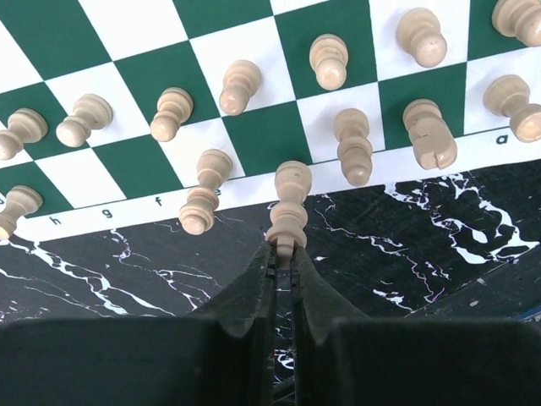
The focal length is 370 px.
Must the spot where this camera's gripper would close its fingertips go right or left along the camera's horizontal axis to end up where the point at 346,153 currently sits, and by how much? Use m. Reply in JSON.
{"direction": "right", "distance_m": 0.026}

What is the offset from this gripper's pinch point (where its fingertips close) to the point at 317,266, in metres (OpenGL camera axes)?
(0.027, -0.024, -0.099)

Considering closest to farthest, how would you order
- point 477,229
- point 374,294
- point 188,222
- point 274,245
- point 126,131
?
point 274,245 → point 188,222 → point 126,131 → point 477,229 → point 374,294

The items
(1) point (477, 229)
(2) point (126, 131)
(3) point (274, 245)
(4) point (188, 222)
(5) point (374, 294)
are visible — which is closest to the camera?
(3) point (274, 245)

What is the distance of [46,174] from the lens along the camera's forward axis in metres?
0.211

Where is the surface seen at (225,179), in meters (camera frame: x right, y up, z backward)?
(-0.023, 0.012, -0.191)

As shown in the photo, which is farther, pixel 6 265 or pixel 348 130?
pixel 6 265

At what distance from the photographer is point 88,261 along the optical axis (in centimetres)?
26.5

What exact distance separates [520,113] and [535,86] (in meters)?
0.030

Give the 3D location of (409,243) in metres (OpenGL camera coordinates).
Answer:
(0.087, -0.025, -0.225)

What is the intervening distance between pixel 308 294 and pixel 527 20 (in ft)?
0.385

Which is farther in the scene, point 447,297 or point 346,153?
point 447,297

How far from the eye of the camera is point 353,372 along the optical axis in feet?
0.100

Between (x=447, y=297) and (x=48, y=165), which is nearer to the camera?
(x=48, y=165)

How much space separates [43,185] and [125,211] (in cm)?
4.7

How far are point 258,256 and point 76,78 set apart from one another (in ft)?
0.397

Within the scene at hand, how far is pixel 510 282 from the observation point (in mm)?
245

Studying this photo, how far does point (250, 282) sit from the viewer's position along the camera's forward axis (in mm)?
99

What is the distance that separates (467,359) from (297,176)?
139 mm

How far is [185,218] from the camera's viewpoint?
0.549ft

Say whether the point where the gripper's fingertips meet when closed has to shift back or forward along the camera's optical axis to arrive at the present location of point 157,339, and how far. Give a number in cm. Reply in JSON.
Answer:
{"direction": "back", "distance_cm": 11.6}

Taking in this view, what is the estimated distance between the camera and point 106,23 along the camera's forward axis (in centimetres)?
15.2

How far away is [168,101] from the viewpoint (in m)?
0.163

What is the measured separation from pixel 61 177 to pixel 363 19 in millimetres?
179

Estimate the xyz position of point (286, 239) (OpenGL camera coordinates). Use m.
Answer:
(0.006, -0.014, -0.139)

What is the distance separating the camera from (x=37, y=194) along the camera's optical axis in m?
0.220

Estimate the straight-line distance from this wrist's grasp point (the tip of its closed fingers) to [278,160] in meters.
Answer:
0.059
